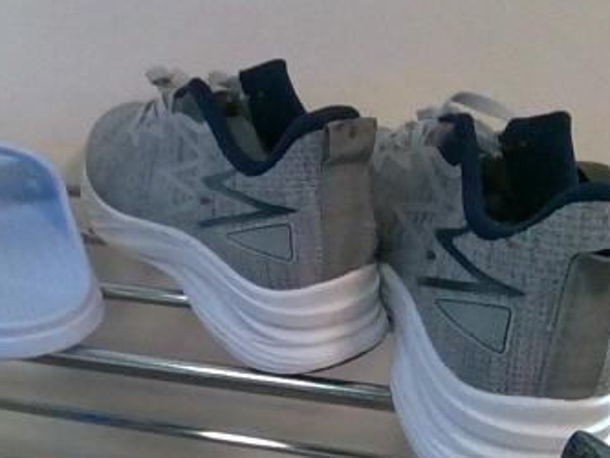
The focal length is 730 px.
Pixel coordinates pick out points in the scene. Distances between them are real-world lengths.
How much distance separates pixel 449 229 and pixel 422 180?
0.094 ft

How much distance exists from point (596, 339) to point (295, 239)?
121 mm

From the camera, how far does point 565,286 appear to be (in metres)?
0.261

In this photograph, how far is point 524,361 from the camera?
10.78 inches

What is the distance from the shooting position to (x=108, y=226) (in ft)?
1.286

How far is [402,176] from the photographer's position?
1.053ft

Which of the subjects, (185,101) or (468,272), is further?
(185,101)

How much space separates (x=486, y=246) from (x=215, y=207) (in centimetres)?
11.9

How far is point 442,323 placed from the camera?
29.5 centimetres

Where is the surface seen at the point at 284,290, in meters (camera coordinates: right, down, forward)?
(-0.009, 0.027, 0.324)

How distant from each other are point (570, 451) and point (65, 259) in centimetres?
37.0

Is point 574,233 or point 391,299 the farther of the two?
point 391,299

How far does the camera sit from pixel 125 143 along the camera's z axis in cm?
38.8

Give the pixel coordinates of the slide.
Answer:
(0, 248)

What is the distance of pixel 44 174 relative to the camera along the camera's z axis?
0.442 m

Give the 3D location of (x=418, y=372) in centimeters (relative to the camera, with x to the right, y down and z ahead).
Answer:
(4.6, 6.0, 30.9)

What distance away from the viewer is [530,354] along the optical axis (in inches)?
10.68
